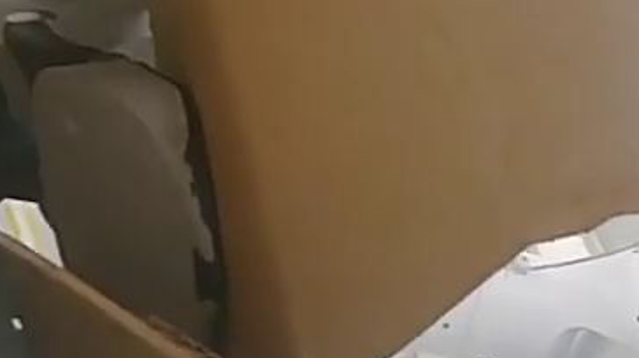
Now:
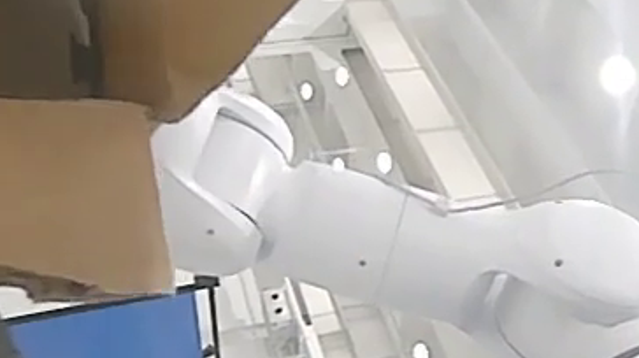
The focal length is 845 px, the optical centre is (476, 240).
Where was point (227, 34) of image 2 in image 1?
moved
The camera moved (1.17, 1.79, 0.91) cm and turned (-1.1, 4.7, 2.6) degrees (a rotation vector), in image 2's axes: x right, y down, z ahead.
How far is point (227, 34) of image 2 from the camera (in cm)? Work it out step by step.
Same point in image 1: it moved, so can't triangulate
Depth: about 12.4 cm
